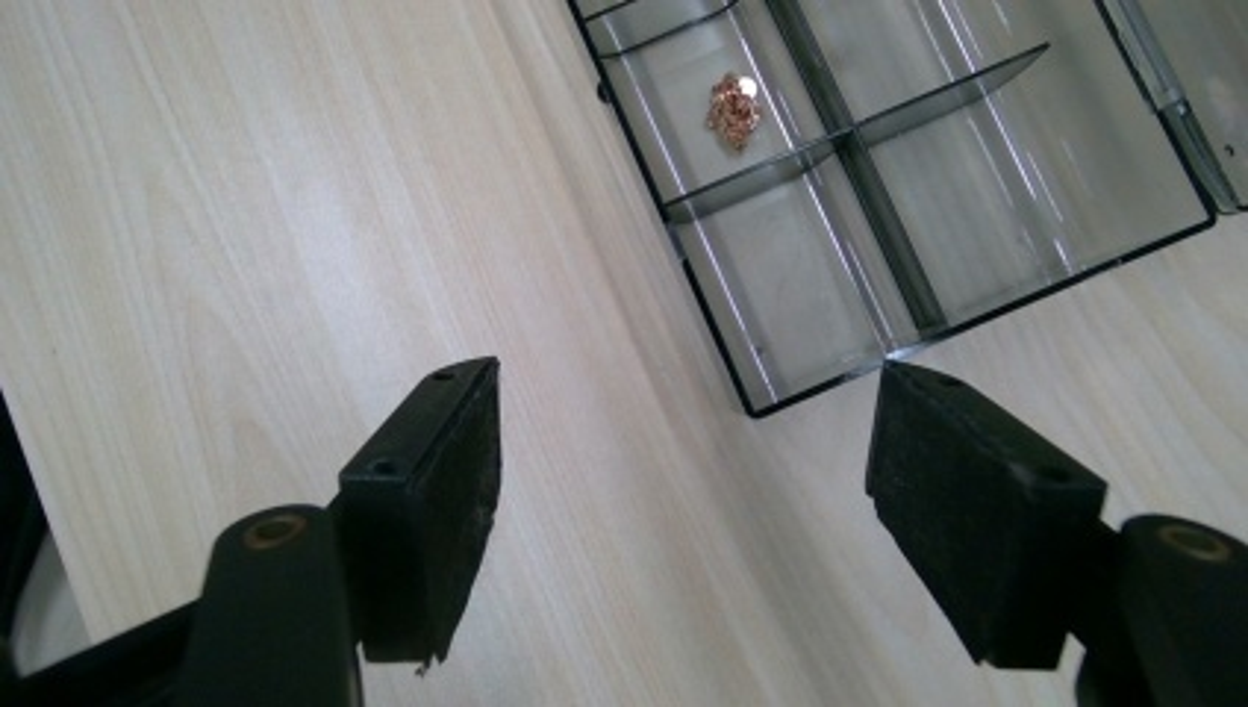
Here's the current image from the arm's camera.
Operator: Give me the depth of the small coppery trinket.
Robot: 0.203 m
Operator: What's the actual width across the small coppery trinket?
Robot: 0.016 m
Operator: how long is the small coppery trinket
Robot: 0.023 m
